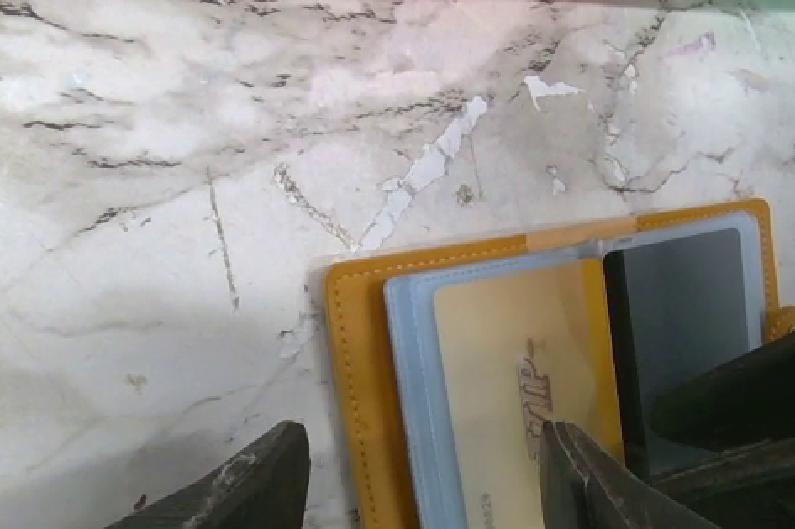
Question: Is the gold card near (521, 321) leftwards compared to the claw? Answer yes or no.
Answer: no

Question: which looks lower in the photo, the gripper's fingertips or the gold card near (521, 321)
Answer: the gripper's fingertips

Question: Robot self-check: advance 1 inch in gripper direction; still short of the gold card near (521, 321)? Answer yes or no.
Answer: yes

